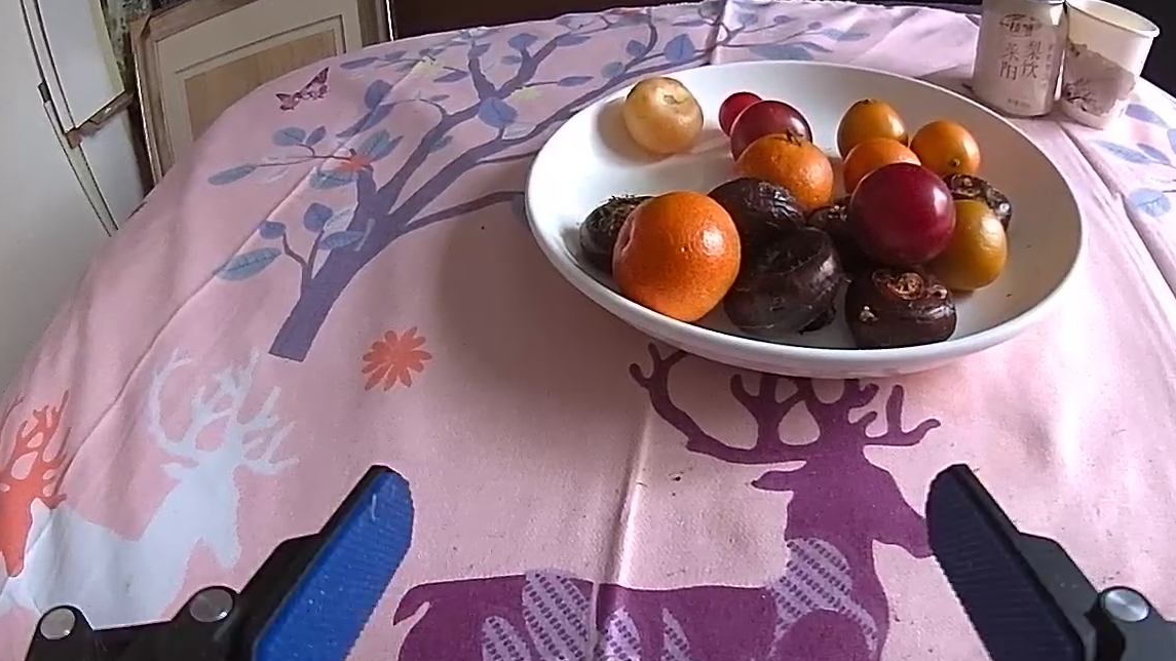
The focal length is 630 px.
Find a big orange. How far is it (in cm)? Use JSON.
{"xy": [676, 255], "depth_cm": 20.2}
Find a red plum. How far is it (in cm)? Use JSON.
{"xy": [902, 214], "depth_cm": 20.9}
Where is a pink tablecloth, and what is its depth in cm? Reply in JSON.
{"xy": [573, 444], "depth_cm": 20.8}
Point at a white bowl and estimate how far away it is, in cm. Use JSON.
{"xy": [563, 167], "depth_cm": 29.8}
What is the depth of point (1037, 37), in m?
0.34
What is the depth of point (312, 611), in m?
0.07
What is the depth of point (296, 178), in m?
0.37
